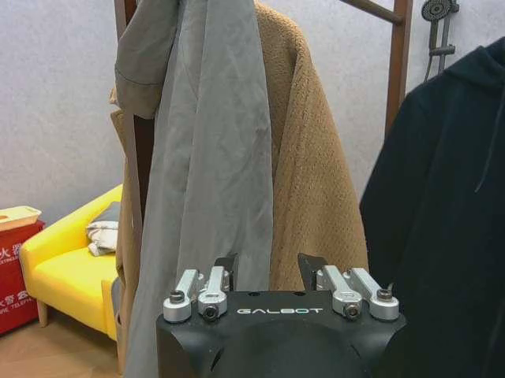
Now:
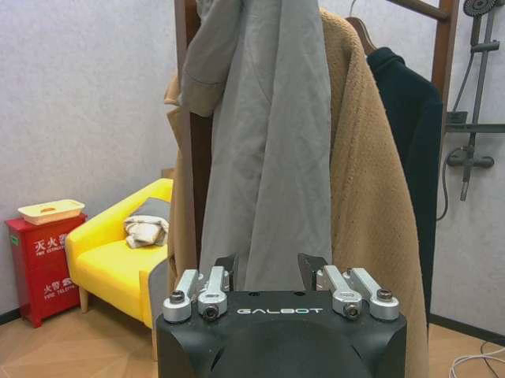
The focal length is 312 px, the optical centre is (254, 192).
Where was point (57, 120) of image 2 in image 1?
[9, 120]
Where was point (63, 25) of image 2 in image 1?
[12, 18]
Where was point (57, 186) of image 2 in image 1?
[10, 192]
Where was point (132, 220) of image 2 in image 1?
[95, 226]
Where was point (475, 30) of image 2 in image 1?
[433, 34]
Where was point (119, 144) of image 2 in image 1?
[80, 146]
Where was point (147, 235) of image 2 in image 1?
[110, 242]
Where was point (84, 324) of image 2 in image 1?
[43, 339]
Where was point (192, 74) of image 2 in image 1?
[124, 74]
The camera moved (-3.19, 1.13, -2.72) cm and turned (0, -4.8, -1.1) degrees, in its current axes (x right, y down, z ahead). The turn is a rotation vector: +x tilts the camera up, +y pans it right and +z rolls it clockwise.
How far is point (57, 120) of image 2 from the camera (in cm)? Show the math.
Match in image 1: (9, 120)
Lens distortion: small
With the camera's turn undone = (9, 120) rotated by (0, 4.8, 1.1) degrees = (50, 120)
Parallax in x = 50 - 57 = -7 px, too small to triangulate
Estimated depth ≈ 186.5 cm
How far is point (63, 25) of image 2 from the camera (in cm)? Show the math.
Match in image 1: (12, 18)
Lens distortion: small
With the camera's turn undone = (12, 18) rotated by (0, 4.8, 1.1) degrees = (54, 24)
Parallax in x = 54 - 63 = -9 px, too small to triangulate
Estimated depth ≈ 182.4 cm
